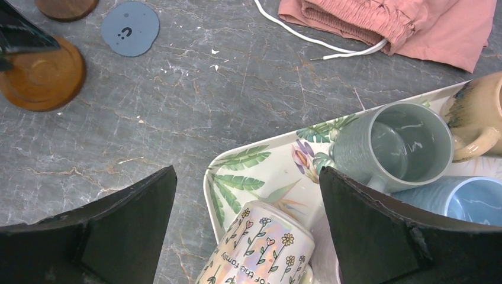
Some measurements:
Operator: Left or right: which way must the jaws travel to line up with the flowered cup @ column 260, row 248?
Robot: Right, judging by the image.
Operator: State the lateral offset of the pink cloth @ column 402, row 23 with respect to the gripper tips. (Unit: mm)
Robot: That's 206 mm to the right.
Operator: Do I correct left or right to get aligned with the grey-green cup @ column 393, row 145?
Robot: I'm going with right.
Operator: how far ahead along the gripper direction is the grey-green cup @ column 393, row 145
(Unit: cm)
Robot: 12.6 cm along the approach axis.
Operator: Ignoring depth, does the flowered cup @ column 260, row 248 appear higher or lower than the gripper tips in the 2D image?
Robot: The flowered cup @ column 260, row 248 is lower in the 2D image.
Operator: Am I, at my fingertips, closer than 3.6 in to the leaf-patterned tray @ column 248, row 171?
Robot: no
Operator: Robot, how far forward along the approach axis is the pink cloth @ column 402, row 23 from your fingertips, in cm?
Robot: Around 25.5 cm forward.
